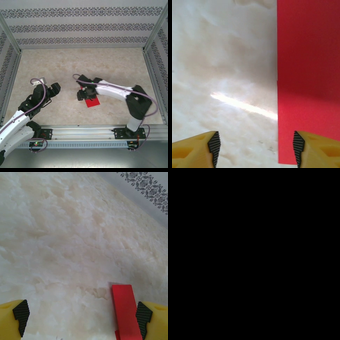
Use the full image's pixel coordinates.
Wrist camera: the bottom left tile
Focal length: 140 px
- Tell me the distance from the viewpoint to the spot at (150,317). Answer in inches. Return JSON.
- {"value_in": 3}
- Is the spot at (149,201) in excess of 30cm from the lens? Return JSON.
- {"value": true}
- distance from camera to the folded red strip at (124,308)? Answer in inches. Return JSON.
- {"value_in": 13}
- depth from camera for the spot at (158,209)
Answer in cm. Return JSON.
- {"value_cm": 64}
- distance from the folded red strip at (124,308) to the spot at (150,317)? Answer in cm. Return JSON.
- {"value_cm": 26}
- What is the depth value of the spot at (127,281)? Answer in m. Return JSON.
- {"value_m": 0.39}
